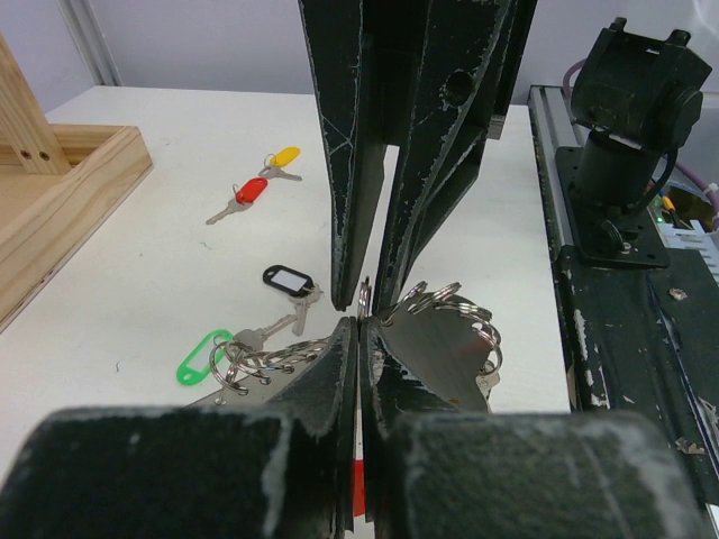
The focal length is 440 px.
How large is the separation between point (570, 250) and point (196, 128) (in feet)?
1.613

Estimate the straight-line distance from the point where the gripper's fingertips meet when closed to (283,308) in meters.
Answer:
0.204

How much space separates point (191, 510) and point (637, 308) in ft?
1.203

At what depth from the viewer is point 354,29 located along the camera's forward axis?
0.395ft

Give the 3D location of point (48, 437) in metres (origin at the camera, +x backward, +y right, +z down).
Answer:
(-0.033, -0.024, 0.013)

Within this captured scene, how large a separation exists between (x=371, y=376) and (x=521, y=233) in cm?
34.5

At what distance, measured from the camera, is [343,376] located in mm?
93

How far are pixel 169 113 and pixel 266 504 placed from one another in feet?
2.311

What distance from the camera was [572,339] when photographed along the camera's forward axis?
31.1 centimetres

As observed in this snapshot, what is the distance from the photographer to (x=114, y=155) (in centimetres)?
44.6

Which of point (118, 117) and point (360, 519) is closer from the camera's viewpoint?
point (360, 519)

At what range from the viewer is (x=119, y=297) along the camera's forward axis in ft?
1.174

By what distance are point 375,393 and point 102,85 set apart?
85.3 cm

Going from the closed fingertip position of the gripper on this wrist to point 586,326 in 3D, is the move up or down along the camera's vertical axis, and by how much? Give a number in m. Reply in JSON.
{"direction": "down", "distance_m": 0.023}

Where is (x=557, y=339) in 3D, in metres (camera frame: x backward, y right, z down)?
(-0.312, 0.137, 0.051)

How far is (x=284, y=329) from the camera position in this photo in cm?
32.7

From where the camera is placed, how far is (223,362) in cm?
30.6

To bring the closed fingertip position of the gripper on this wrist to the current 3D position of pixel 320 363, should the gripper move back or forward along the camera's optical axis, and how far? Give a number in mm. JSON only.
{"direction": "back", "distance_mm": 47}

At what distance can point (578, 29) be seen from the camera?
60.4 centimetres

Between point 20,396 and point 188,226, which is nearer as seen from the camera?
point 20,396

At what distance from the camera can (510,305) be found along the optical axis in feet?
1.103

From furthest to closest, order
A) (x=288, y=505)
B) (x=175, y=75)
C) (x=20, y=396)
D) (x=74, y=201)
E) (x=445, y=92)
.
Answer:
(x=175, y=75), (x=74, y=201), (x=20, y=396), (x=445, y=92), (x=288, y=505)

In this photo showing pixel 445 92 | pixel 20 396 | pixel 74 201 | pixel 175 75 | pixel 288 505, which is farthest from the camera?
pixel 175 75

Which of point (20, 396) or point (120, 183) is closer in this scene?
point (20, 396)

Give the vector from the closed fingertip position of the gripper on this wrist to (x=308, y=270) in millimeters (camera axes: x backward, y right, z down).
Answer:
(-224, -47, -18)

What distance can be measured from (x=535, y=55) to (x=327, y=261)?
48.6 centimetres

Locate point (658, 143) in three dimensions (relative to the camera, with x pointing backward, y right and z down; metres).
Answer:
(-0.335, 0.226, -0.097)
